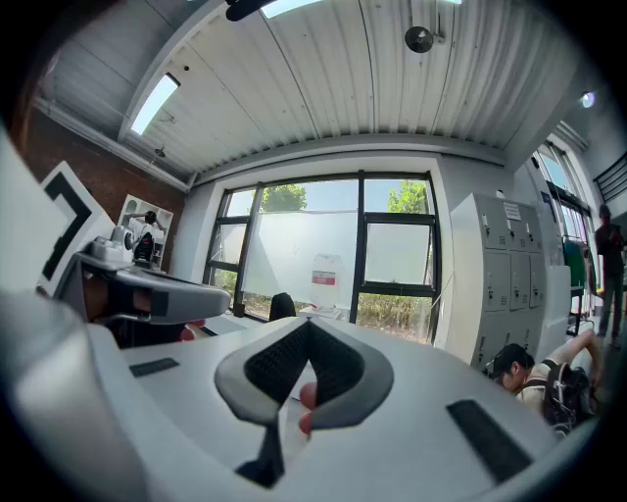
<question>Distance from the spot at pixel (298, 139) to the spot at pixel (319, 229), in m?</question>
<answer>1.30</answer>
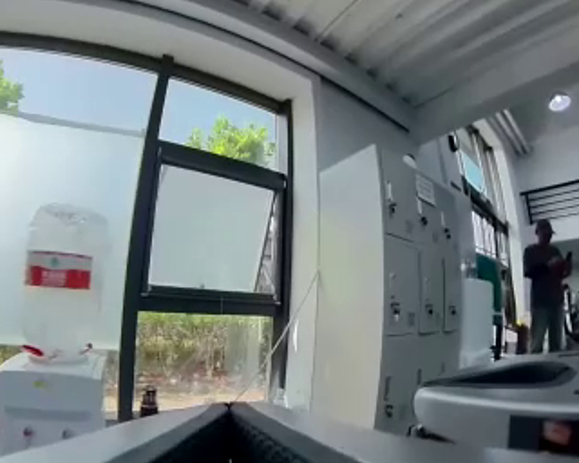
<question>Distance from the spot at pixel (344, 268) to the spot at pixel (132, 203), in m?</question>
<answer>1.14</answer>
